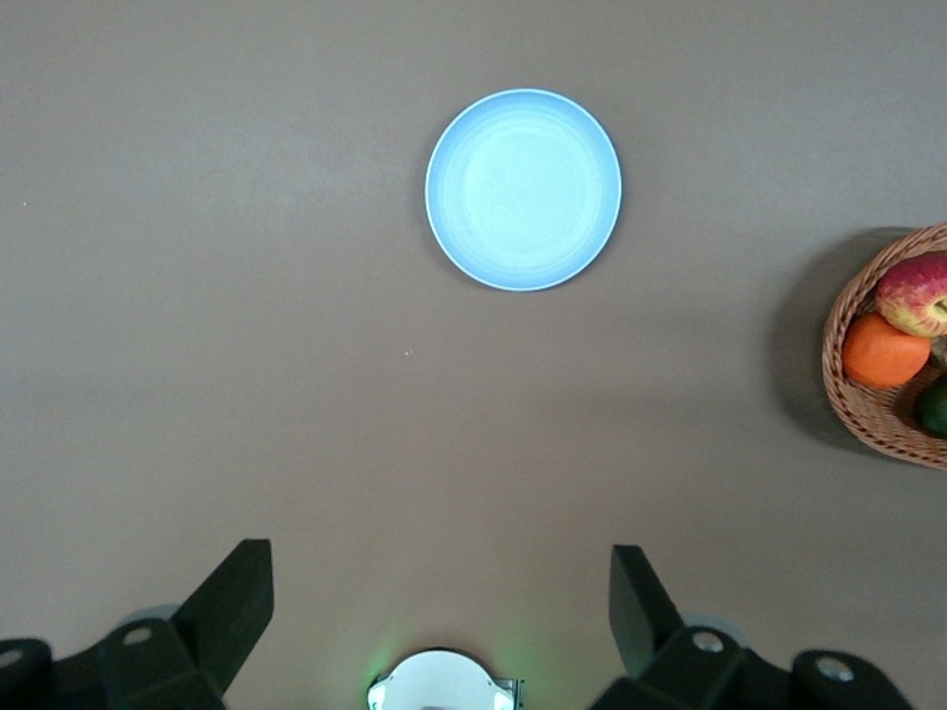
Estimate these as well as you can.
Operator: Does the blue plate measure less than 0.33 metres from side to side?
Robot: Yes
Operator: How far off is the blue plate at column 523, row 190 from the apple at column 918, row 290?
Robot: Straight line: 0.372 metres.
